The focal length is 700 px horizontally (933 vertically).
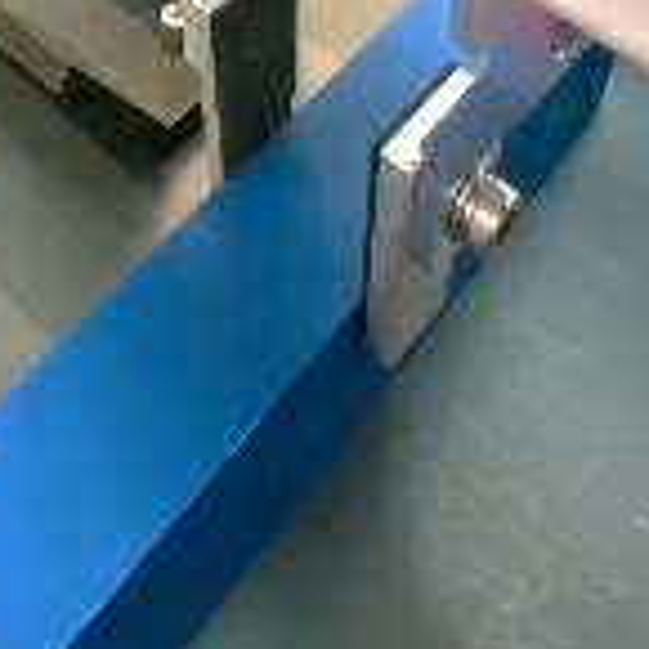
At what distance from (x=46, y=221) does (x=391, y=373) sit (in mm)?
101

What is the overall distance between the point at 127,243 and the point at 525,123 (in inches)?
4.06

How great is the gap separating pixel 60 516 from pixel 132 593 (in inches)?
0.58

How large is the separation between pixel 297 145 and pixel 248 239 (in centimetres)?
2.2

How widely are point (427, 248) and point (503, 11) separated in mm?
30

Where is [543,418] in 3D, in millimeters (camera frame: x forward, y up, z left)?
(165, -17, -51)

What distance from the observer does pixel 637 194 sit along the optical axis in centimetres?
20.0

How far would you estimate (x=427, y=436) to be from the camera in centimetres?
16.2

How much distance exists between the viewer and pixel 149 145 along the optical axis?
205 millimetres

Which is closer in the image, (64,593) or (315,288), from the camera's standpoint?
(64,593)

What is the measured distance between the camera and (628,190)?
7.91 inches

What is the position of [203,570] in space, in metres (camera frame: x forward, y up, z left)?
(0.126, -0.034, 0.022)

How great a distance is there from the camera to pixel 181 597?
0.123 metres

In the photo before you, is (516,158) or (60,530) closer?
(60,530)

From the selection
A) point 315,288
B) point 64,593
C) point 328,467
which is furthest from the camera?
point 328,467

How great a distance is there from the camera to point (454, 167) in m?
0.113

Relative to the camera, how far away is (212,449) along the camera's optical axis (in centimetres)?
11.5

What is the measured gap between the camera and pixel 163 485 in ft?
0.367

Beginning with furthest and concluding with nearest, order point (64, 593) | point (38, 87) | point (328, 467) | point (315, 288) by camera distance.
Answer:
point (38, 87)
point (328, 467)
point (315, 288)
point (64, 593)

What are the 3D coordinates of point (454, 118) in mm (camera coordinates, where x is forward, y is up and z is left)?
(111, 24, -20)

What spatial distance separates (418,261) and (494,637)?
61 millimetres

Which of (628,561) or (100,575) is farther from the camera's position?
(628,561)

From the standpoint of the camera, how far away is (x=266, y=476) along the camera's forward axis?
0.131m
